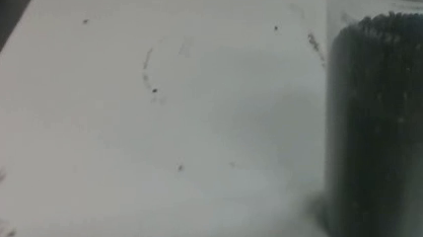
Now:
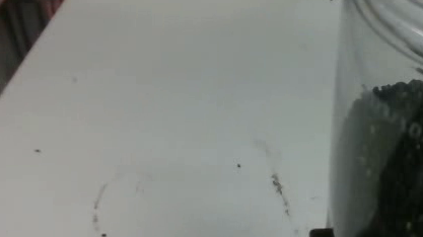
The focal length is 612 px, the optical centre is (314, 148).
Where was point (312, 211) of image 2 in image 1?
hidden
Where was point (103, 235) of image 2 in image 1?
[154, 90]
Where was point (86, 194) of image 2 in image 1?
[135, 57]
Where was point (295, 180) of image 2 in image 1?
hidden
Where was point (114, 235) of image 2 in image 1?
[163, 90]
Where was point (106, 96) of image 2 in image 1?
out of view
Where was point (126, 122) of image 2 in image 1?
out of view
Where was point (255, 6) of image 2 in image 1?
out of view
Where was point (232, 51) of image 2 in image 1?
out of view
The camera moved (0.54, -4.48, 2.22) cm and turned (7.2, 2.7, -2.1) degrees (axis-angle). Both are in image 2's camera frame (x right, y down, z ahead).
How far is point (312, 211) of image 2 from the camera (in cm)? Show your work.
In image 1: hidden, so can't triangulate
Depth ≈ 40.3 cm
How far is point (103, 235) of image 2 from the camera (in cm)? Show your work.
In image 1: (154, 90)
Lens distortion: small
Without the rotation = (154, 90) rotated by (-7.2, -2.7, 2.1) degrees = (124, 160)
Parallax in y = 160 − 235 = -75 px
Pixels from centre = 160 − 148 = 12 px
Depth = (focal length × move down − pixels from centre × move ahead) ÷ parallax = (612 × (-4.48) − 12 × 2.22) ÷ (-75) = (-2741.76 − 26.64) ÷ (-75) = -2768.4 ÷ (-75) = 36.9 cm
